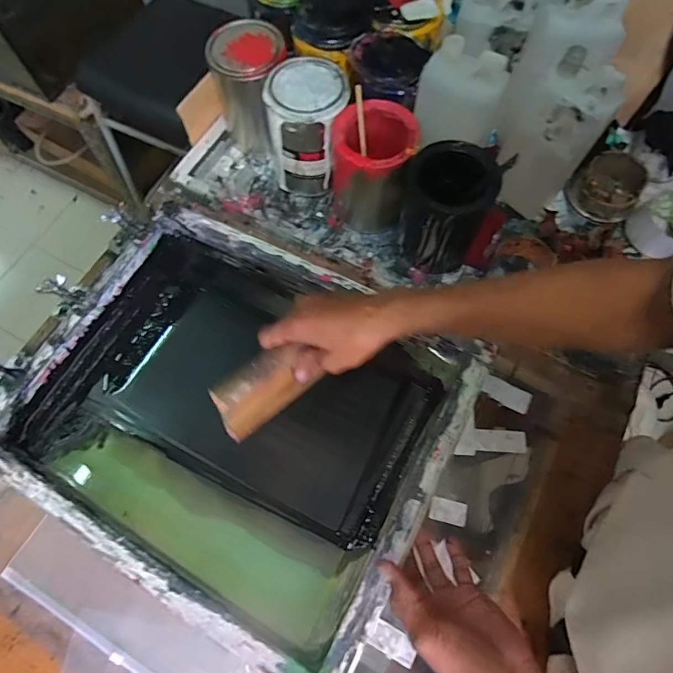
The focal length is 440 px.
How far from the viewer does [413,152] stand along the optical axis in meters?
0.543

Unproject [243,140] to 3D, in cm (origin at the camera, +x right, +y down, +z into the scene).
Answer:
(-14.9, -31.3, 70.3)

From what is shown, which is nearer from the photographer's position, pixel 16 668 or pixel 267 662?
pixel 267 662

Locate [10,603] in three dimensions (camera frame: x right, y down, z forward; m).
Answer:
(-0.363, 0.297, 0.489)

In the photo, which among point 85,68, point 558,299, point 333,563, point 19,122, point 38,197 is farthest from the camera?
point 38,197

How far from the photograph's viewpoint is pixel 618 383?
1.886 ft

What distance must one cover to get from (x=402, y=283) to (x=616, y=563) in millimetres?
410

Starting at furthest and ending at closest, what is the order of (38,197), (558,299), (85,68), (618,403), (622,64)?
(38,197) > (85,68) > (622,64) > (618,403) > (558,299)

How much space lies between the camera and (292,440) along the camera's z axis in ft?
1.698

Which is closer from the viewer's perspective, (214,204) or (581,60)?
(581,60)

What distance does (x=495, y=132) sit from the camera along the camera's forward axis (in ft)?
2.354

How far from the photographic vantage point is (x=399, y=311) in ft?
1.257

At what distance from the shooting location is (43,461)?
1.727ft

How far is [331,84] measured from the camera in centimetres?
56.1

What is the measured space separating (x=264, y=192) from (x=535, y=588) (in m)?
0.631

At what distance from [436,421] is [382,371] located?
3.69 inches

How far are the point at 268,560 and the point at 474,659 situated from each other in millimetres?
222

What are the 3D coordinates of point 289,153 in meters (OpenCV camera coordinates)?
(-0.066, -0.253, 0.609)

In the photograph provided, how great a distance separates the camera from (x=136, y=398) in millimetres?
550

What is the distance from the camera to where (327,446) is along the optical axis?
51.3 centimetres

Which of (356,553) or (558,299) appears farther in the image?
(356,553)

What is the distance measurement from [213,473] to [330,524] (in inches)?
5.77

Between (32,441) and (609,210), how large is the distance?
844 millimetres
